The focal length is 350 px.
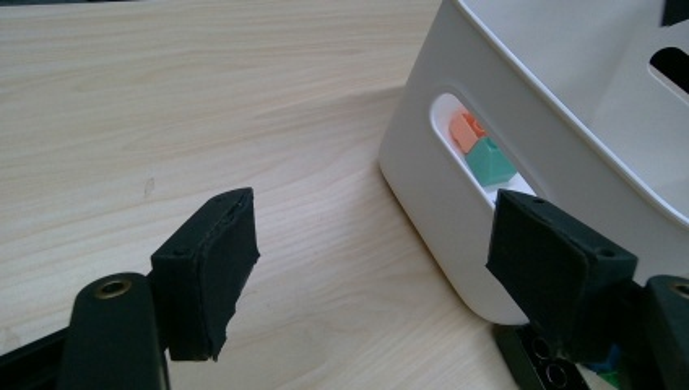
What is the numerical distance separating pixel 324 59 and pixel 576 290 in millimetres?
333

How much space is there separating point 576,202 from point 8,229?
299 mm

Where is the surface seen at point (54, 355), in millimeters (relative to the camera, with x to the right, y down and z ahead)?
(-49, 27, 59)

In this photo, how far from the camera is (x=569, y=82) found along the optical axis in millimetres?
335

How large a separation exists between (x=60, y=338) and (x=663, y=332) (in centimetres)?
9.8

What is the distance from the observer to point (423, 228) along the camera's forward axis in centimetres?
24.8

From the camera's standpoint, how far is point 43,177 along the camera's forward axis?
0.227 m

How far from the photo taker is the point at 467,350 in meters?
0.229

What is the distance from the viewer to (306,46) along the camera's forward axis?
360mm

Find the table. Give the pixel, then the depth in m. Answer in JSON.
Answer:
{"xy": [203, 104], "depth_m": 0.289}

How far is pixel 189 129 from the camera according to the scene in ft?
0.894

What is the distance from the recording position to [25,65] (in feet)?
0.887

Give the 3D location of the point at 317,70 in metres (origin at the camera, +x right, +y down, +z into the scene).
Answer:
(-0.026, -0.121, 0.344)

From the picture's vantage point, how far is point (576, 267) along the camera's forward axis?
0.070m

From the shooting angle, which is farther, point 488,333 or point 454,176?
point 488,333

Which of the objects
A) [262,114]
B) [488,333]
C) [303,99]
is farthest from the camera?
[303,99]

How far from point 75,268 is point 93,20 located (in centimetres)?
23.8

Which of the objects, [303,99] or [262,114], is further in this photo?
[303,99]
